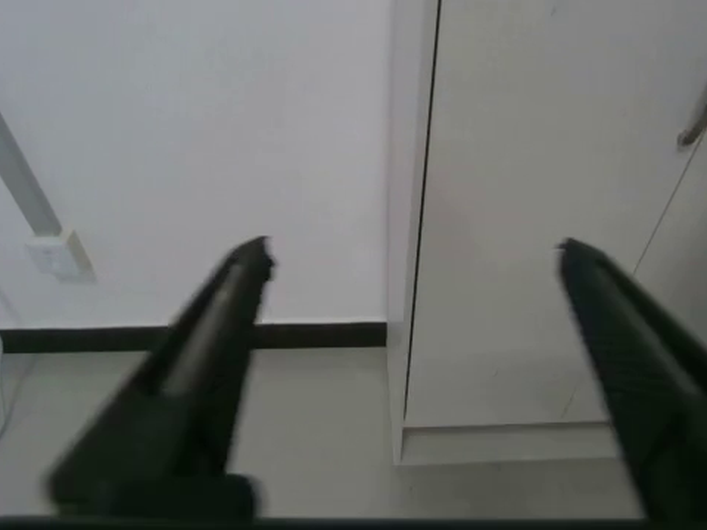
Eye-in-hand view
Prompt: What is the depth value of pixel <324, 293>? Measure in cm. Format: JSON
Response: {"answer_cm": 79.0}

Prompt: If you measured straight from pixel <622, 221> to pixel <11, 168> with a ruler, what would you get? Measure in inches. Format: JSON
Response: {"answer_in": 28.0}

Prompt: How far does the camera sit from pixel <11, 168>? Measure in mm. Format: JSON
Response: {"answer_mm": 628}

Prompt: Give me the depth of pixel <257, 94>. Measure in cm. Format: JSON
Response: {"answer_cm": 58.0}

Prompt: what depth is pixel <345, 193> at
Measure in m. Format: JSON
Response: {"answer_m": 0.666}

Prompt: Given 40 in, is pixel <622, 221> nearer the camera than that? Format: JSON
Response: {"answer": true}

